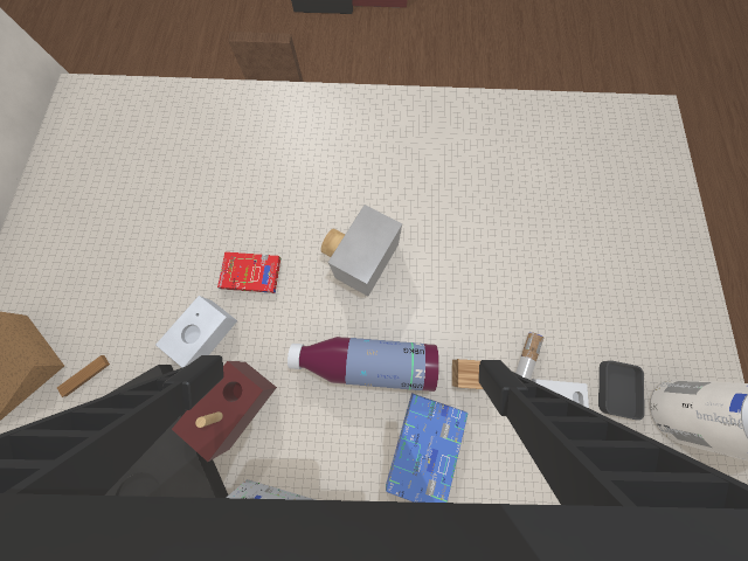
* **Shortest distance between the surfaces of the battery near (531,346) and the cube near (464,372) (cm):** 4
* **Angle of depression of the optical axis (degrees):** 75
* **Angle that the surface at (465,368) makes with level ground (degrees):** 0
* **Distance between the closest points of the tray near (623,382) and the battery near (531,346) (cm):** 8
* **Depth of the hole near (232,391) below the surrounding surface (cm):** 3
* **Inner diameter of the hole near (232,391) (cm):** 2
